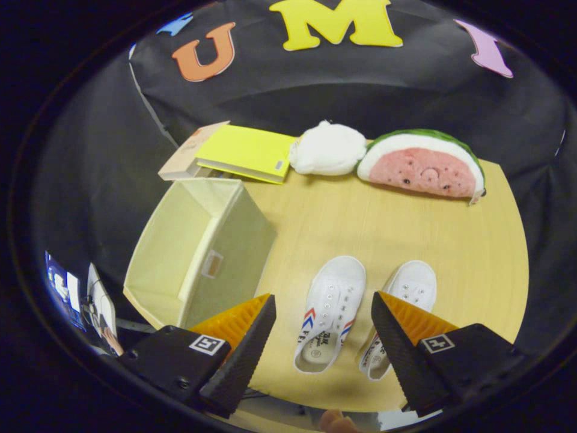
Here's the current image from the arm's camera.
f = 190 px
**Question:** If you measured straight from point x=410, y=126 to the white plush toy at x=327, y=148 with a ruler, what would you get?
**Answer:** That's roughly 29.1 centimetres.

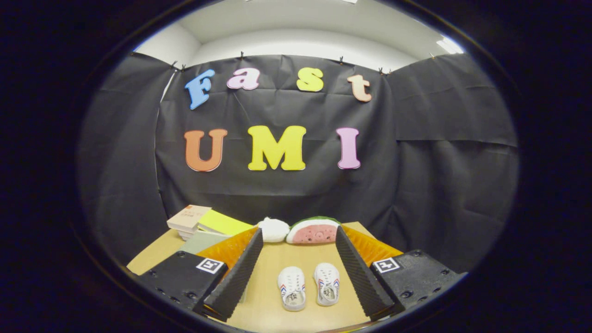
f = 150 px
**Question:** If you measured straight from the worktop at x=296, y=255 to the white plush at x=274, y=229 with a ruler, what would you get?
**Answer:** That's roughly 16.6 centimetres.

